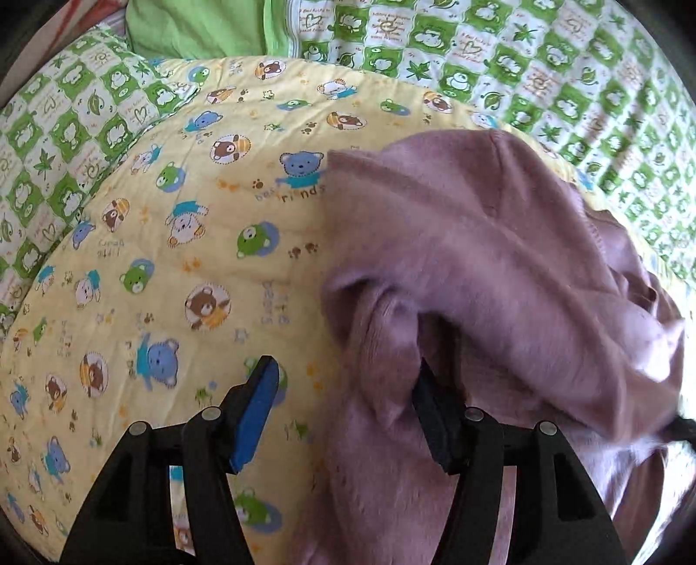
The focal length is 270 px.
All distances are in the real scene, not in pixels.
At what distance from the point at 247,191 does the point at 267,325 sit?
91mm

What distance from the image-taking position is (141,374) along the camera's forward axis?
0.399 ft

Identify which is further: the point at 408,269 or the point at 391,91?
the point at 391,91

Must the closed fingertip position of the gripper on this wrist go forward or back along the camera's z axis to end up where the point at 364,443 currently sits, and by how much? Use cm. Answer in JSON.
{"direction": "back", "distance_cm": 2.9}

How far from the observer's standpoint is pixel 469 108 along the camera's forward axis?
0.203 meters

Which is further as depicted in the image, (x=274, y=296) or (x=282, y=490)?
(x=274, y=296)

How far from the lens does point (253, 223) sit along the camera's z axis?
0.158 m

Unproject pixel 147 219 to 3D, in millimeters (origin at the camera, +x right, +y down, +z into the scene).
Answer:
(-149, -54, 158)

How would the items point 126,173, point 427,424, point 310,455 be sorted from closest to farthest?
point 427,424, point 310,455, point 126,173

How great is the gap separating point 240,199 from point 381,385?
0.143 meters

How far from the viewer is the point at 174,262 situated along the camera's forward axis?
152mm

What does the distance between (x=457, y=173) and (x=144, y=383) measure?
0.230 metres

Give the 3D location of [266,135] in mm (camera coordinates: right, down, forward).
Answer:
(-60, -122, 179)

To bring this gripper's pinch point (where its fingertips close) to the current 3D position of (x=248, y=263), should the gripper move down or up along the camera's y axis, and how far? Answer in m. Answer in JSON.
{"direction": "up", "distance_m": 0.051}

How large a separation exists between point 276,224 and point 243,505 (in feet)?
0.544

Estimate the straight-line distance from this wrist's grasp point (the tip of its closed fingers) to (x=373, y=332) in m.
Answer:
0.036

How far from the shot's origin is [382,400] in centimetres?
10.0

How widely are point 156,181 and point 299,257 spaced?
14.4cm

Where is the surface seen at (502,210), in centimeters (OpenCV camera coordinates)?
(9.7, -4.9, 13.8)

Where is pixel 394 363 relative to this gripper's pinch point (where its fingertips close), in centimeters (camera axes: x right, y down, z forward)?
(1.9, -0.7, -3.2)

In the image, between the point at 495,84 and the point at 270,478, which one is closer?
the point at 270,478

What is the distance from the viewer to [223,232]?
0.157 meters

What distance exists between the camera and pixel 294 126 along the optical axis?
183 millimetres

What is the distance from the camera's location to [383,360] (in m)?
0.100

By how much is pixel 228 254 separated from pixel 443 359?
0.135 metres

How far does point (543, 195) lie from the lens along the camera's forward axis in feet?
0.433

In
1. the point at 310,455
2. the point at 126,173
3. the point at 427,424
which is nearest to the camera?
the point at 427,424
